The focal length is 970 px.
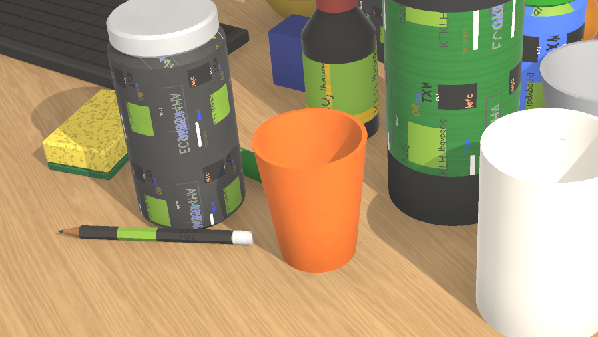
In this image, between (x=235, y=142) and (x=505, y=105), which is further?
(x=235, y=142)

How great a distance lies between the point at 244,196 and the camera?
27.03 inches

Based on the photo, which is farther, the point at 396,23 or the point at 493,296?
the point at 396,23

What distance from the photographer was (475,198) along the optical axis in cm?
64.0

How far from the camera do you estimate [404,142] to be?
2.080ft

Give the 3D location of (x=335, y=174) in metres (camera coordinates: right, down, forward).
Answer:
(0.021, 0.003, 0.572)

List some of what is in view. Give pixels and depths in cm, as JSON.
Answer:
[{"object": "jar", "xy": [177, 111], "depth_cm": 61.0}, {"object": "cup", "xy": [315, 192], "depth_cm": 57.7}, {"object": "sponge", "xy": [90, 140], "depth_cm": 73.1}, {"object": "mug", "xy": [538, 224], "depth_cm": 50.7}]

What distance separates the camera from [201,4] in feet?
2.03

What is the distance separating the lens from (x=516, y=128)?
21.89 inches

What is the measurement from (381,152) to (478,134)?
0.13 m

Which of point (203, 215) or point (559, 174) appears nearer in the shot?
point (559, 174)

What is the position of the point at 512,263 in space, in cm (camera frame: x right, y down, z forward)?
(11.6, 5.2, 53.0)

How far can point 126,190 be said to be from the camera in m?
0.72

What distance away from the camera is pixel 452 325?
22.50 inches

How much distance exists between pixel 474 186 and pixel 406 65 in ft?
0.31

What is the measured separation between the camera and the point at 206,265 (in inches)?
25.07

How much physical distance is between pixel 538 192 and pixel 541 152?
0.08 meters

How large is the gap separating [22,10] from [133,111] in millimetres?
408
